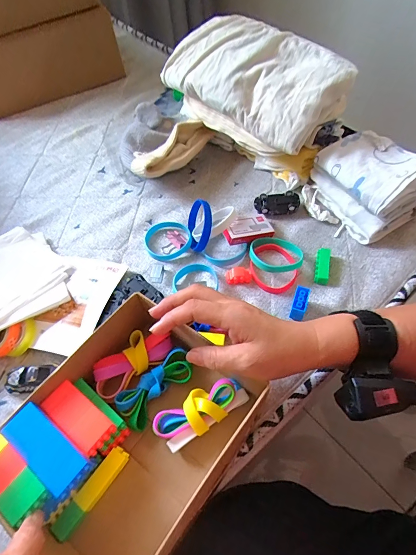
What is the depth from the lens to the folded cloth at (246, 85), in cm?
49.4
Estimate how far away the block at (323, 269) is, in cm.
45.1
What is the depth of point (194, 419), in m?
0.319
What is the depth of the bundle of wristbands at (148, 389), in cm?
35.7
